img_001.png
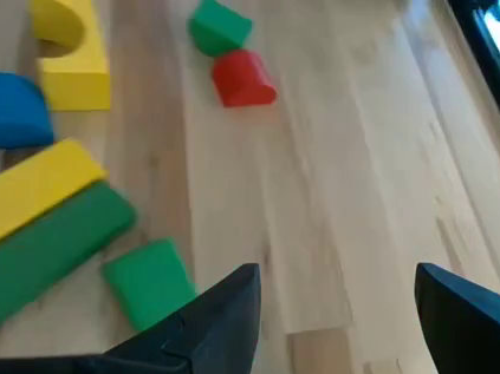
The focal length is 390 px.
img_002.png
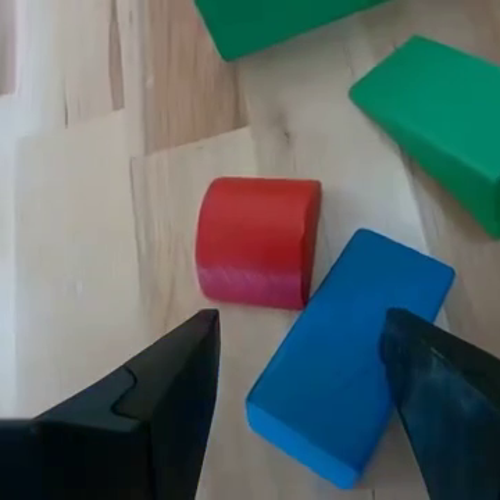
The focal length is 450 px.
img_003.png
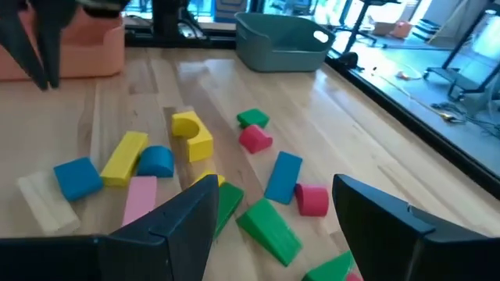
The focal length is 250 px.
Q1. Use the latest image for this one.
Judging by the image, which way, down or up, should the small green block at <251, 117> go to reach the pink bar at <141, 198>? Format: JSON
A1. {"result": "down"}

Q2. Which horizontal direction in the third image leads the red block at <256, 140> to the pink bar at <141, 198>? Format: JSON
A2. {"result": "left"}

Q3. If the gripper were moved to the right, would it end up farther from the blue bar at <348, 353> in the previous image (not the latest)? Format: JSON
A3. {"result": false}

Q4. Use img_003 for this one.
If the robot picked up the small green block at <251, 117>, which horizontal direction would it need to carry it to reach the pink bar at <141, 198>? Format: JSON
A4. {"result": "left"}

